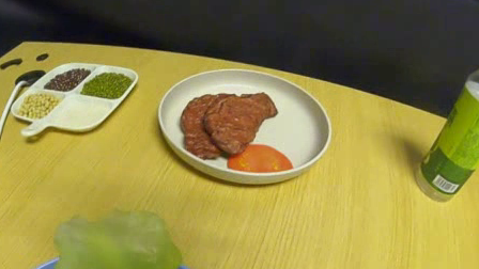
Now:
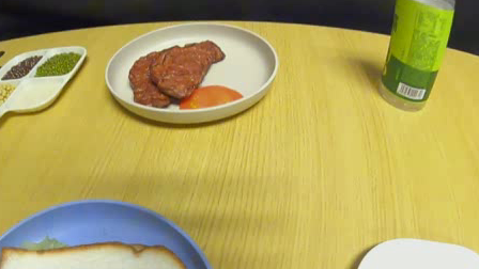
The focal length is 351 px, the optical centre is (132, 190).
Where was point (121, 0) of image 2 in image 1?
[181, 27]
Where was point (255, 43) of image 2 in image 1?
[309, 106]
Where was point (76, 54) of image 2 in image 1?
[127, 78]
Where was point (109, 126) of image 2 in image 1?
[154, 167]
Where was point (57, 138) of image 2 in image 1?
[99, 167]
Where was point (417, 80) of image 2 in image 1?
[455, 175]
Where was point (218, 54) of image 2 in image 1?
[272, 111]
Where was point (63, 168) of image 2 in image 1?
[102, 201]
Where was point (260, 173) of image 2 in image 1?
[294, 243]
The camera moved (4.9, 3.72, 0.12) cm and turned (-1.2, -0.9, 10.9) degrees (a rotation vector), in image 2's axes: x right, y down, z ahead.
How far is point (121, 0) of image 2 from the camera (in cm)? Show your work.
Match in image 1: (181, 27)
Lens distortion: too large to triangulate
Estimated depth: about 53.9 cm
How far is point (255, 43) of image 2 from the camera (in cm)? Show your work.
Match in image 1: (309, 106)
Lens distortion: too large to triangulate
Estimated depth: about 39.0 cm
